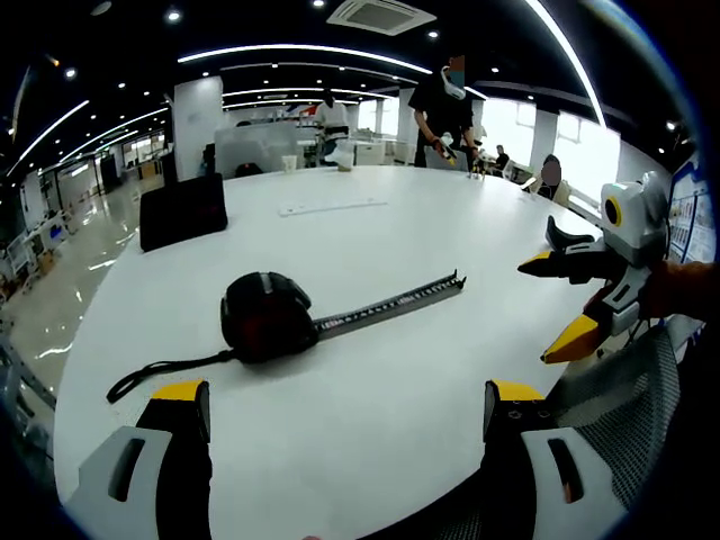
Q: Need the closer of the tape measure at (268, 316) and the spot at pixel (467, 150) to the camera.
A: Comparing how far the tape measure at (268, 316) and the spot at pixel (467, 150) are from the camera, the nearer is the tape measure at (268, 316).
Q: Compute the depth of the spot at pixel (473, 185) in camera coordinates. (Unit: m)
A: The camera depth at the spot at pixel (473, 185) is 1.11 m.
Q: Find the difference in distance from the camera, the spot at pixel (344, 97) versus the spot at pixel (225, 124). (Unit: m)
A: Taking the spot at pixel (225, 124) as the reference, the spot at pixel (344, 97) is farther away by 1.40 m.
Q: Determine whether the spot at pixel (486, 95) is positioned farther from the camera than the spot at pixel (399, 317). True or false?
A: true
Q: Please tell me the depth of the spot at pixel (452, 447) as seen from the camera. (Unit: m)
A: In camera coordinates, the spot at pixel (452, 447) has a depth of 0.16 m.
Q: what is distance between the spot at pixel (225, 124) and the tape measure at (268, 316)
(Unit: m)
A: The spot at pixel (225, 124) and the tape measure at (268, 316) are 5.92 m apart.
Q: How far are the spot at pixel (486, 95) and the spot at pixel (452, 447) from each other? (Unit: m)
A: The spot at pixel (452, 447) lies at a distance from the spot at pixel (486, 95) of about 7.03 m.
